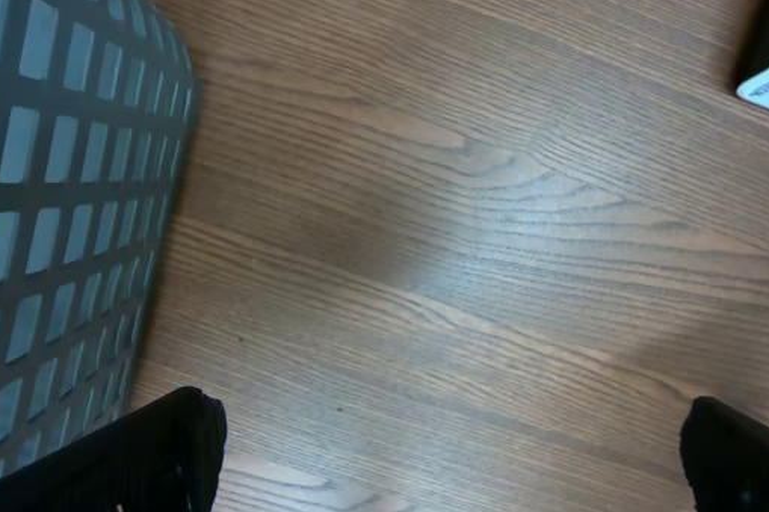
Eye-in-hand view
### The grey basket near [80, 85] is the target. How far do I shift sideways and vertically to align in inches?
5.6 in left, 1.8 in up

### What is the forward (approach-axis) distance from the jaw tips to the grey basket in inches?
About 4.9 in

